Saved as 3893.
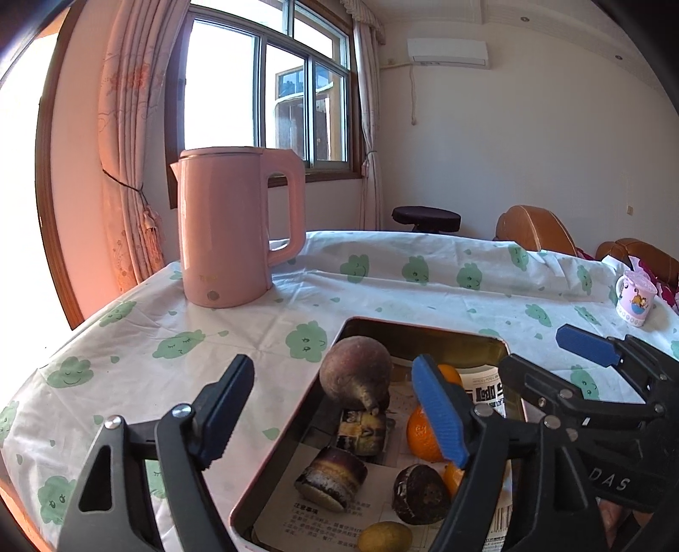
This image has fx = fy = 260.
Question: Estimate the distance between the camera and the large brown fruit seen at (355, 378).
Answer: 14.5 cm

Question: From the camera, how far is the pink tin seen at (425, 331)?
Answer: 21.5 cm

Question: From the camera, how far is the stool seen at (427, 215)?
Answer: 193.7 cm

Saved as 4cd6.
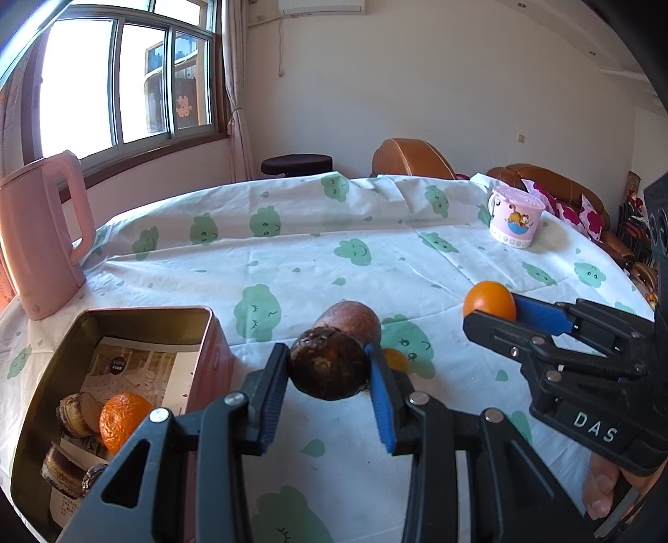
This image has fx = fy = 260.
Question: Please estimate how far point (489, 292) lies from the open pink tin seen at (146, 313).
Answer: 23.6 cm

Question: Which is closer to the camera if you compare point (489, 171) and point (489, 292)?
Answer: Point (489, 292)

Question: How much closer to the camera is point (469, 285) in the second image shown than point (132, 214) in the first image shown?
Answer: 37.6 cm

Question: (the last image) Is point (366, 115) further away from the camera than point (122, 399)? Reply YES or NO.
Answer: YES

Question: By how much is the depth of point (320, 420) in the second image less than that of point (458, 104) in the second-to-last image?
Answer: 161.2 cm

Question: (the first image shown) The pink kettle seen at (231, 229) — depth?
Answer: 31.0 cm

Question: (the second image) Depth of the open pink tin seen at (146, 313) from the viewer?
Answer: 15.9 cm

